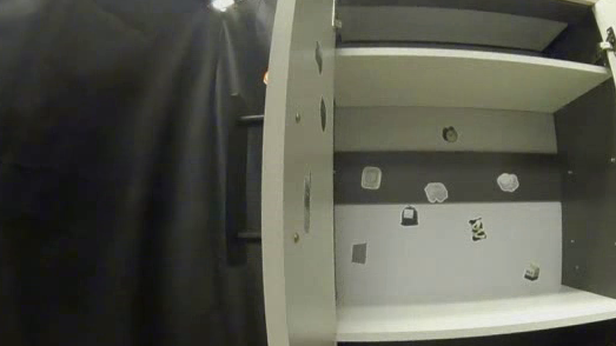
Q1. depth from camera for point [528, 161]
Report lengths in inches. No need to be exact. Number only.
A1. 27

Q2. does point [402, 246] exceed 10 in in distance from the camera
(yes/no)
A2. Yes

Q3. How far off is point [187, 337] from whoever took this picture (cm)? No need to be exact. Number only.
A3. 74

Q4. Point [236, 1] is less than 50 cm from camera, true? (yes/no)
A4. No

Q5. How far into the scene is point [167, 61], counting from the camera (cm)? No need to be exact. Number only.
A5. 90

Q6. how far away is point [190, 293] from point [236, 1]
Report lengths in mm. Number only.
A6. 1059

